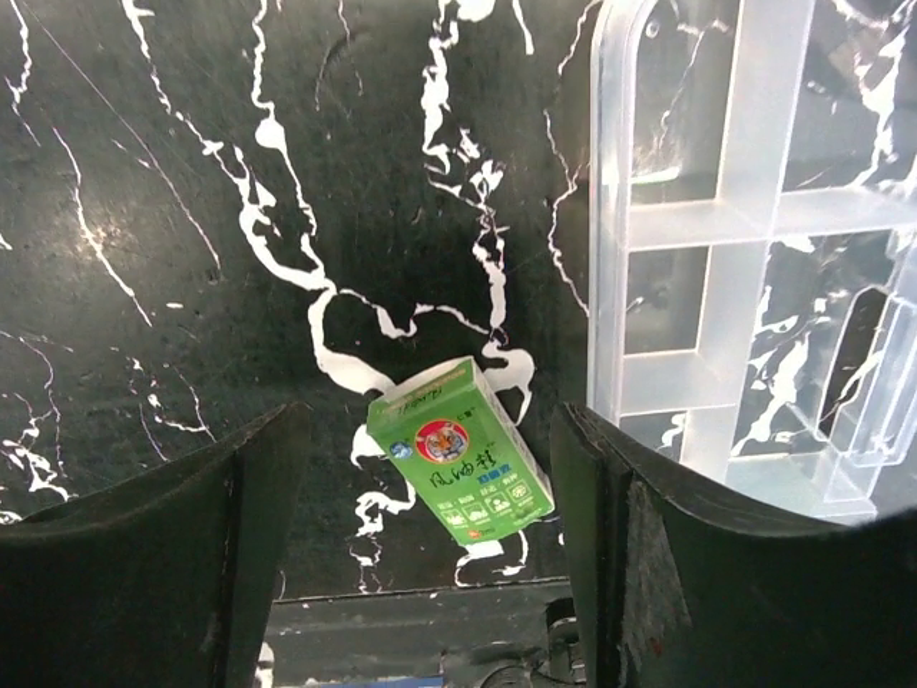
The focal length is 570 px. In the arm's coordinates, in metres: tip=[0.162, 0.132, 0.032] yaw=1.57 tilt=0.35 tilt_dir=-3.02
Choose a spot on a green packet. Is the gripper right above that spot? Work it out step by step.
Green packet: at (444, 429)
Spot straight below the gripper: (430, 402)
Offset right in the image ≈ 0.004 m
Offset up in the image ≈ -0.009 m
Image right, in the arm's axes = (cos(yaw), sin(yaw)) = (cos(1.57), sin(1.57)) = (0.001, 1.000)
Image up, in the arm's axes = (-sin(yaw), cos(yaw)) = (-1.000, 0.001)
Move = offset right × image right + offset up × image up = 0.004 × (0.001, 1.000) + (-0.009) × (-1.000, 0.001) = (0.009, 0.004) m
Goal = tip + move = (0.162, 0.132) + (0.009, 0.004) = (0.171, 0.136) m
Length of the move = √(0.009² + 0.004²) = 0.010 m
Lined up (within 0.02 m)? 0.010 < 0.02, so yes
